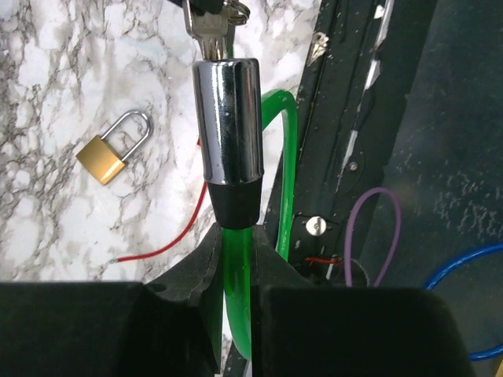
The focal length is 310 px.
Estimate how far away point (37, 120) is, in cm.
43.2
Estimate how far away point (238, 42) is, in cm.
40.9
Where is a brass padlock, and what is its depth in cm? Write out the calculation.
Location: (98, 157)
Edges: (89, 171), (146, 115)
Apparent size = √((146 - 89)² + (171 - 115)²) = 80 px
Physical size ≈ 11.2 cm
Depth = focal length × physical size / apparent size = 310 × 11.2 / 80 = 43.4 cm
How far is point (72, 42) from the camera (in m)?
0.411
